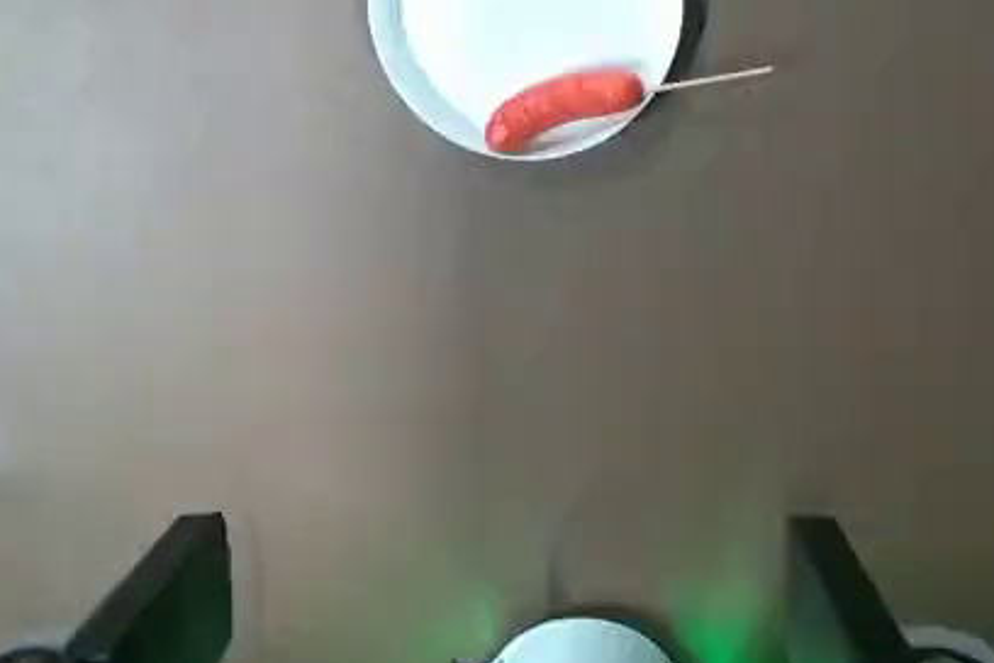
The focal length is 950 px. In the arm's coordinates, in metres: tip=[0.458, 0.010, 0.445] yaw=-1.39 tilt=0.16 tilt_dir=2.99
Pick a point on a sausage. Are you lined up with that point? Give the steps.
Sausage: at (563, 108)
Spot straight below the gripper: (589, 103)
Offset right in the picture ≈ -0.016 m
Offset up in the picture ≈ -0.003 m
Picture right, in the arm's axes = (cos(yaw), sin(yaw)) = (cos(-1.39), sin(-1.39)) = (0.180, -0.984)
Picture up, in the arm's axes = (-sin(yaw), cos(yaw)) = (0.984, 0.180)
Move = offset right × picture right + offset up × picture up = -0.016 × (0.180, -0.984) + (-0.003) × (0.984, 0.180) = (-0.006, 0.015) m
Target = tip + move = (0.458, 0.010) + (-0.006, 0.015) = (0.452, 0.025) m
Length of the move = √((-0.006)² + 0.015²) = 0.016 m
Lined up (within 0.02 m)? 0.016 < 0.02, so yes
